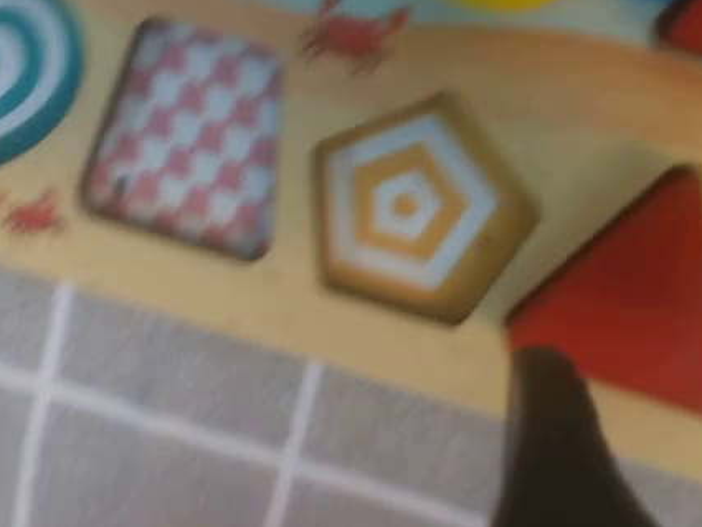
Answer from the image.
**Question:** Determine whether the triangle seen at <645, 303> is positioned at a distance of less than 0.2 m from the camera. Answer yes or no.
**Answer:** yes

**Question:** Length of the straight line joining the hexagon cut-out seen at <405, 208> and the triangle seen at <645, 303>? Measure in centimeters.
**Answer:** ~4.0 cm

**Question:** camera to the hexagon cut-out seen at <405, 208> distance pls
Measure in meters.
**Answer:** ~0.163 m

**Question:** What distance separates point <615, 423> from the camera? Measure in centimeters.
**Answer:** ~16.4 cm

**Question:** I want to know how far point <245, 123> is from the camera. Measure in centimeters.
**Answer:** ~16.5 cm

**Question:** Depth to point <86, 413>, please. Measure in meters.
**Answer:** ~0.188 m

